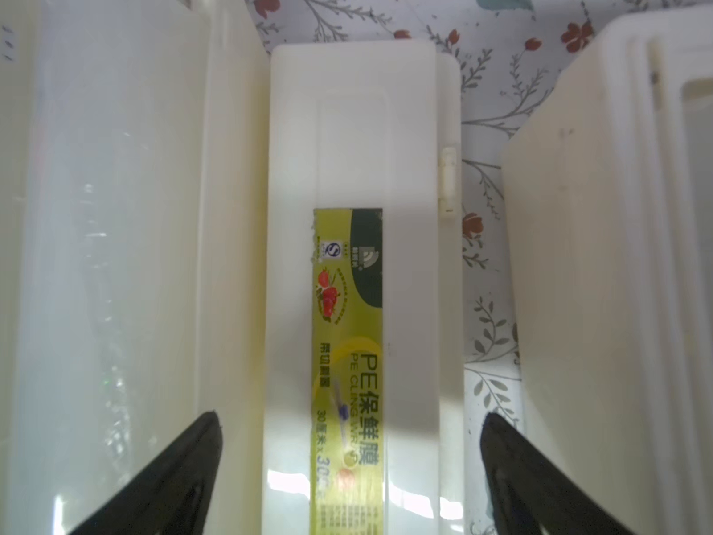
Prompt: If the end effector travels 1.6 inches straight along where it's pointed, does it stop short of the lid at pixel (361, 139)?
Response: yes

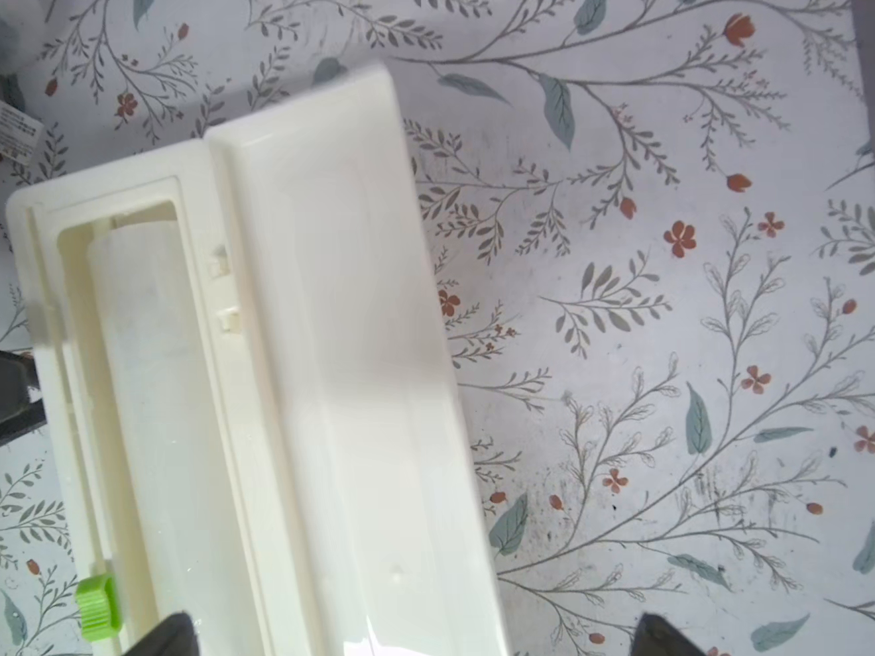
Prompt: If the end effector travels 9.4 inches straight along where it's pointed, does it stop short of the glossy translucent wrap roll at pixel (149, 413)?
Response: no

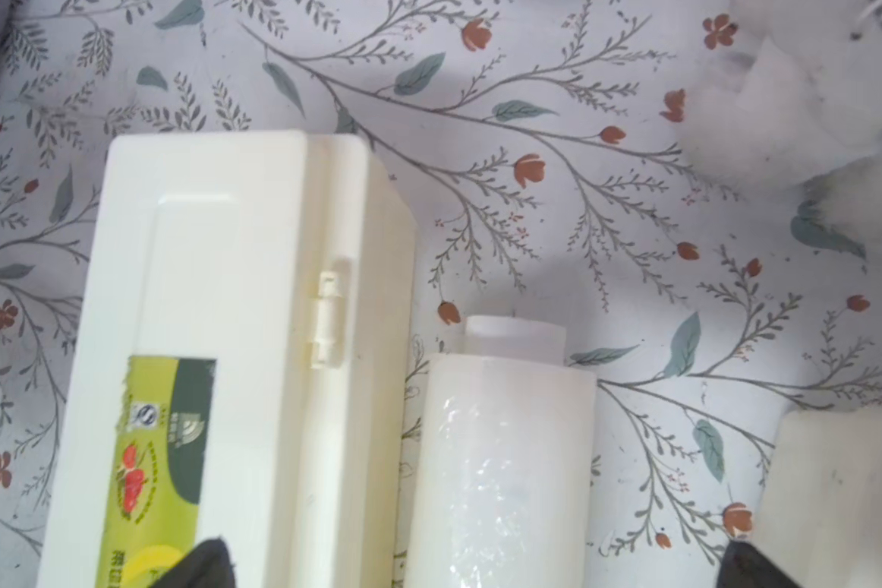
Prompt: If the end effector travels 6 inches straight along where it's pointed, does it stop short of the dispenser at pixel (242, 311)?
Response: no

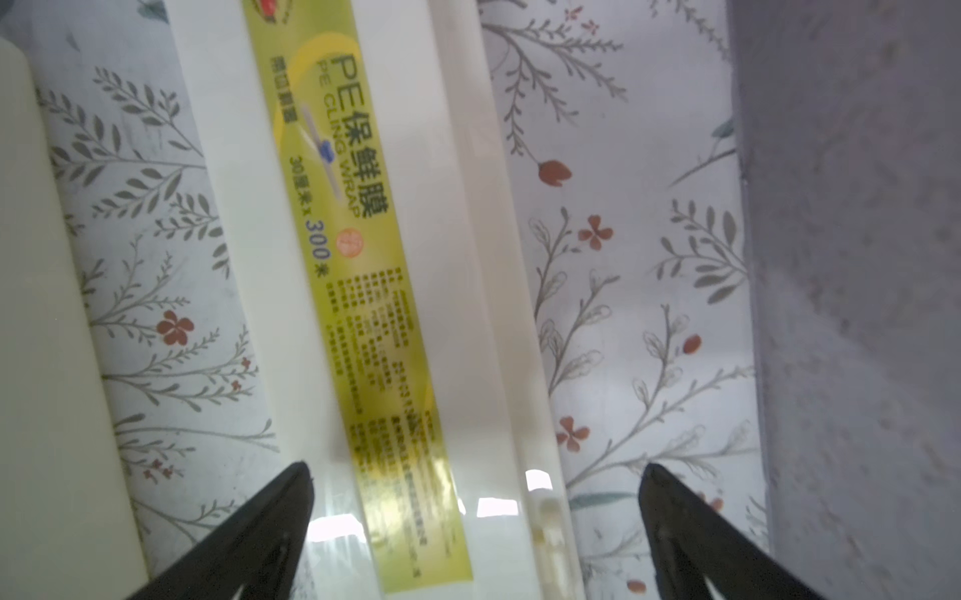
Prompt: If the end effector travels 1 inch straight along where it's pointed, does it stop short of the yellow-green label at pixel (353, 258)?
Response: yes

